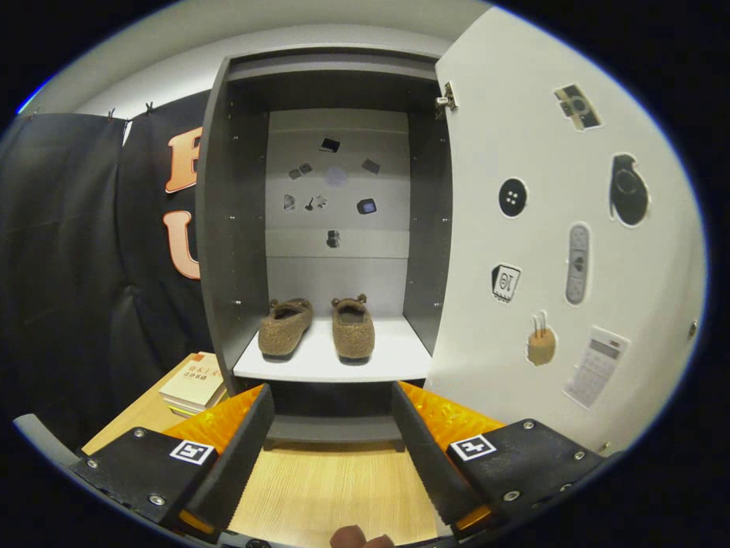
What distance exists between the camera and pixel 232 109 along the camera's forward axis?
12.66 inches

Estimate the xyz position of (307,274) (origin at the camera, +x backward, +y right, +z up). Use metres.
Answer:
(-0.597, -0.135, 0.000)

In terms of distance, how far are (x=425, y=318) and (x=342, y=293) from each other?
21.8 cm

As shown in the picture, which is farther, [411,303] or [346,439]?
[411,303]

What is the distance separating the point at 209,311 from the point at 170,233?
2.265 feet

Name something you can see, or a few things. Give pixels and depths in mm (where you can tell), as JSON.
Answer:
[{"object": "dark grey shoe cabinet", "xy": [236, 248], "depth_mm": 401}, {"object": "white shelf", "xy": [401, 358], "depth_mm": 435}, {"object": "wooden tabletop", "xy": [322, 491]}]

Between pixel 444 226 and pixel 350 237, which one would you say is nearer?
pixel 444 226

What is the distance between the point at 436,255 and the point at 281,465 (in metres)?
0.609

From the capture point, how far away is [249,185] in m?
0.448

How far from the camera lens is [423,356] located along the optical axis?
44.1 centimetres

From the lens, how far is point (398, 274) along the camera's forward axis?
621 millimetres

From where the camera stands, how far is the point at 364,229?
0.589 metres

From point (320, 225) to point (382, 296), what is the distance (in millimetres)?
246

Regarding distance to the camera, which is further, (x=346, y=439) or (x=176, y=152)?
(x=176, y=152)

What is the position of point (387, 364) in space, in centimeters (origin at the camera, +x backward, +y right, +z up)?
(-41.3, 4.2, -17.5)

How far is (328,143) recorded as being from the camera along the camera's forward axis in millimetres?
540

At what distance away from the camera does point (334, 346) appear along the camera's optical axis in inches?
18.49

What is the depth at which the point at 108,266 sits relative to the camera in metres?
0.639
